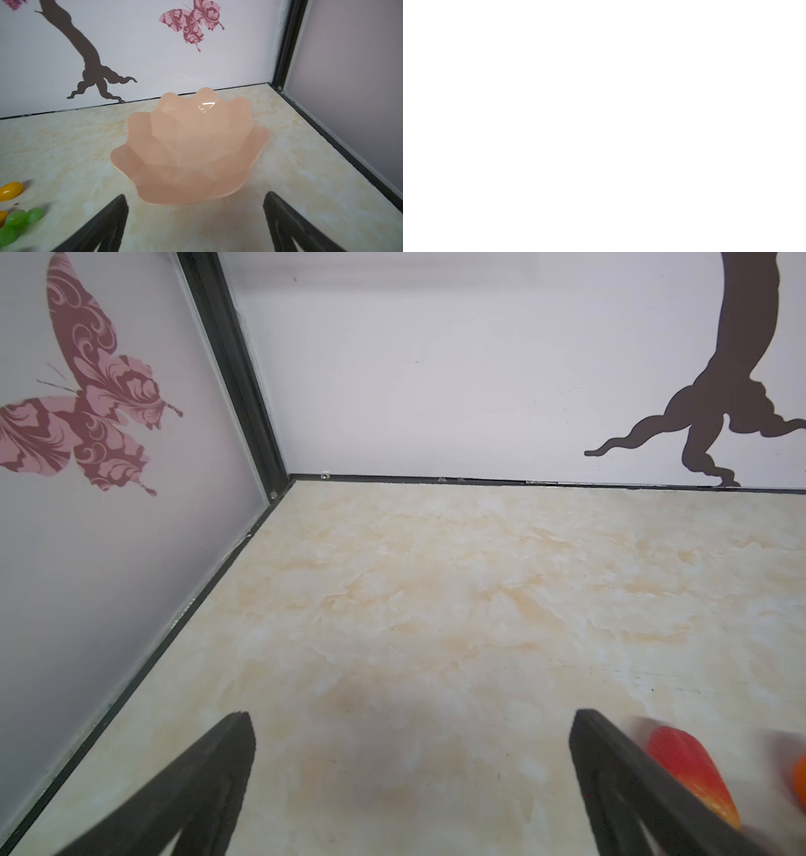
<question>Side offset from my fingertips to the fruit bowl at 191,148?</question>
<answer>1.3cm left</answer>
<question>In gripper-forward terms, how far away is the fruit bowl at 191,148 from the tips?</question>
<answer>Around 18.2cm</answer>
